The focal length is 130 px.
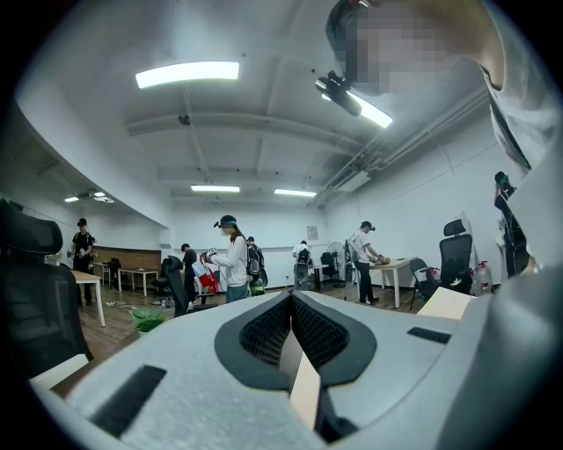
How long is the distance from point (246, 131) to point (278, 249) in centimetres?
352.5

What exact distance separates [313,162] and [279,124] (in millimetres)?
1429

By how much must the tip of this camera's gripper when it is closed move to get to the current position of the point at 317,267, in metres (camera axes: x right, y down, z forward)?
(0.837, 1.119, 3.420)

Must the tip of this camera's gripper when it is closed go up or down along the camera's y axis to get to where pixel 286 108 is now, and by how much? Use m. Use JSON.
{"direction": "up", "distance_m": 2.169}

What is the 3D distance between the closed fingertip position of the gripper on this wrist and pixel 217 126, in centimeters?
282.7

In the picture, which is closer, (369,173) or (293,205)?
(369,173)

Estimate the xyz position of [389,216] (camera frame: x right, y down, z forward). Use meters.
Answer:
(2.480, -0.210, 2.747)

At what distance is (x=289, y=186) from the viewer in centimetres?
383.2

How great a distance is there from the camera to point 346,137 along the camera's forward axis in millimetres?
2369

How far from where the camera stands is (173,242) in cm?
351.7

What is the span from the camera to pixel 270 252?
438.5cm

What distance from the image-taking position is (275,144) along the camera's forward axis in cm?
268.5

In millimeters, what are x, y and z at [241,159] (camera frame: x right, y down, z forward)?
(-1112, -1632, 3000)

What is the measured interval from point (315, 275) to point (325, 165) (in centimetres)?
320.9

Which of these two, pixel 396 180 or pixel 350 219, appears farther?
pixel 350 219

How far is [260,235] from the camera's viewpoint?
172.97 inches

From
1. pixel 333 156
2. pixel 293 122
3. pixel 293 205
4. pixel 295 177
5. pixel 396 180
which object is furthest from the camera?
pixel 293 205

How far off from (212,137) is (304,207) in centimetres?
377.9

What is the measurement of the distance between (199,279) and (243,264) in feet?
1.699

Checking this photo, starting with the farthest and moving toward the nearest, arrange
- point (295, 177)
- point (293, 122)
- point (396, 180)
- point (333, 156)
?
1. point (295, 177)
2. point (333, 156)
3. point (396, 180)
4. point (293, 122)

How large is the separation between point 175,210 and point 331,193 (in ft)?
18.239

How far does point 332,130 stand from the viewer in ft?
7.913

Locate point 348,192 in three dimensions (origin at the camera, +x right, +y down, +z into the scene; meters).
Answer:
(1.879, -1.007, 3.741)

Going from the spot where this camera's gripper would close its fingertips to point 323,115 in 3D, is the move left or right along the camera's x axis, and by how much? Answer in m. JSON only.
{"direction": "right", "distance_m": 0.700}

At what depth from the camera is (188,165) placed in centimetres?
281.5

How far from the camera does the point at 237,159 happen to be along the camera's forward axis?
117.05 inches

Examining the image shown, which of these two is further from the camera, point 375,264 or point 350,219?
point 350,219
